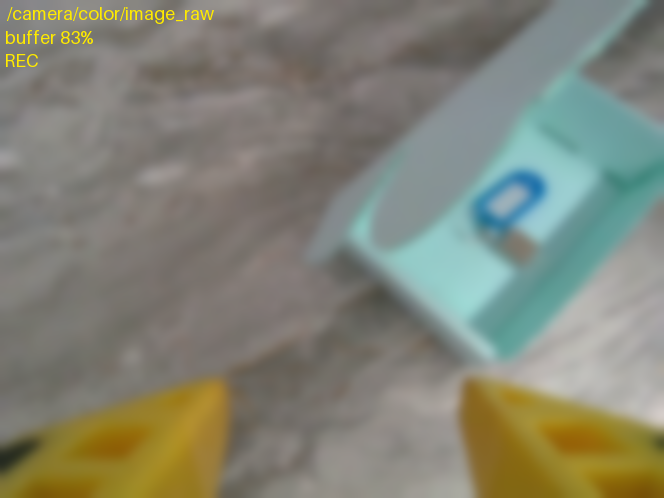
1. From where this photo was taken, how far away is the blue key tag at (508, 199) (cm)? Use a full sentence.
From the viewpoint of this photo, the blue key tag at (508, 199) is 23.6 cm away.
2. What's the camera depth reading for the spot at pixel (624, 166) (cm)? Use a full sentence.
From the viewpoint of this photo, the spot at pixel (624, 166) is 23.1 cm away.
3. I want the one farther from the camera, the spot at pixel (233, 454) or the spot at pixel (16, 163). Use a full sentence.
Between the spot at pixel (233, 454) and the spot at pixel (16, 163), the one lying at greater depth is the spot at pixel (16, 163).
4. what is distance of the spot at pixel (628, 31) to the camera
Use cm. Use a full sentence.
By my estimate, the spot at pixel (628, 31) is 28.3 cm from the camera.
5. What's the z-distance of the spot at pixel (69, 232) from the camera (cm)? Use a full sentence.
The spot at pixel (69, 232) is at a depth of 25.0 cm.
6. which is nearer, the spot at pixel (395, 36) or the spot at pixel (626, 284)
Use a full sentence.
From the camera's viewpoint, the closer of the spot at pixel (395, 36) and the spot at pixel (626, 284) is the spot at pixel (626, 284).
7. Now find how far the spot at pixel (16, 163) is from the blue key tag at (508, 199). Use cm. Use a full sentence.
The segment joining the blue key tag at (508, 199) and the spot at pixel (16, 163) has a length of 31.9 cm.
